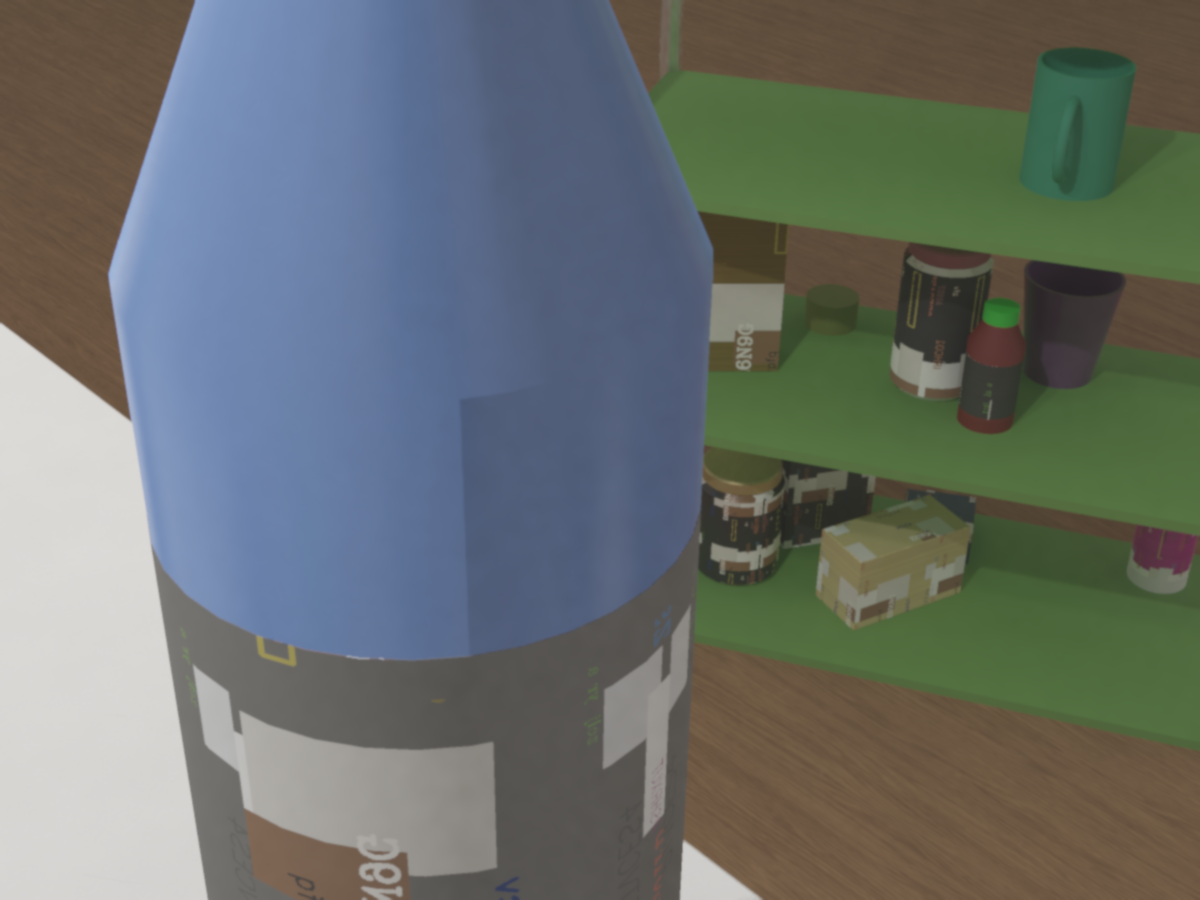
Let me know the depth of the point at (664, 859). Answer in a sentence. The z-distance from the camera to the point at (664, 859) is 0.247 metres.
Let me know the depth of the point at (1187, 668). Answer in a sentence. The z-distance from the camera to the point at (1187, 668) is 1.529 metres.
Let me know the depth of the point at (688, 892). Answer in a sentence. The z-distance from the camera to the point at (688, 892) is 0.368 metres.
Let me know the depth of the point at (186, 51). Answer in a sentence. The z-distance from the camera to the point at (186, 51) is 0.190 metres.
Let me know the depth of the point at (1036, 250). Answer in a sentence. The z-distance from the camera to the point at (1036, 250) is 1.267 metres.
